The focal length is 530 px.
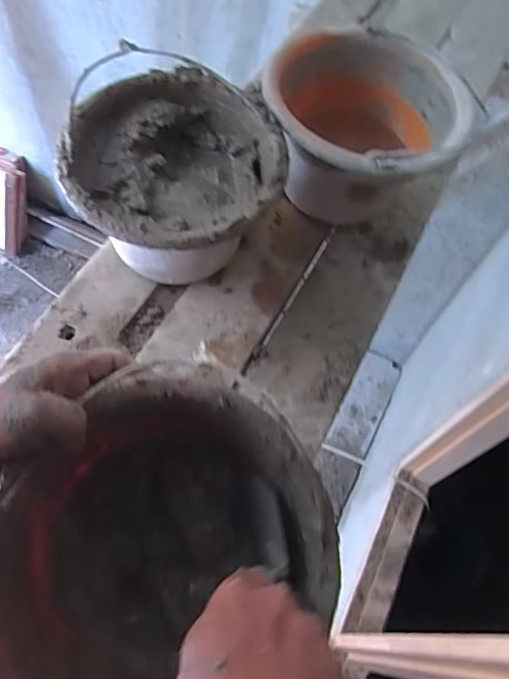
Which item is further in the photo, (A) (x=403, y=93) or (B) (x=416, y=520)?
(B) (x=416, y=520)

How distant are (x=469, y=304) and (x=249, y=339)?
5.956 ft

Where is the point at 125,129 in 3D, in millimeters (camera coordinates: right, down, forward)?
(-153, -249, 610)

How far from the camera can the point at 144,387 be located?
37.7 centimetres

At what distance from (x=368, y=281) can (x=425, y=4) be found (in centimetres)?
89.9

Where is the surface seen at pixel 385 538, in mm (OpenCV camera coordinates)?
(398, 609, 1676)

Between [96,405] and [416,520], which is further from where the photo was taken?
[416,520]

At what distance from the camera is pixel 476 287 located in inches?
86.38

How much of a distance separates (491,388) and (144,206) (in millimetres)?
995

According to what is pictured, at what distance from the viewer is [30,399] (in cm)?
32.9

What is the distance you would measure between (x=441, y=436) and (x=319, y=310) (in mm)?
1029

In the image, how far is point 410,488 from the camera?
176.4cm

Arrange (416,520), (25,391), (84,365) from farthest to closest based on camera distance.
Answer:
(416,520) > (84,365) > (25,391)

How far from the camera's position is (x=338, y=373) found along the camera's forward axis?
64.6cm

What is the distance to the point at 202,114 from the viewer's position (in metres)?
0.658

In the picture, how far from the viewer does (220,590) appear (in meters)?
0.287

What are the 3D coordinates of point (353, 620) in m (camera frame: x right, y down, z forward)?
(0.275, 0.784, 1.529)

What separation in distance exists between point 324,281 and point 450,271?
1789 millimetres

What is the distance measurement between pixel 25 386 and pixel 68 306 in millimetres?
323

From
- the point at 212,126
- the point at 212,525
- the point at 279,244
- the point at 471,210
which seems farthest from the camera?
the point at 471,210

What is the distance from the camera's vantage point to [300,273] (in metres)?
0.713

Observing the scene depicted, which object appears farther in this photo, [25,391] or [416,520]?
[416,520]

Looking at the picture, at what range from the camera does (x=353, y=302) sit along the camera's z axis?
690mm
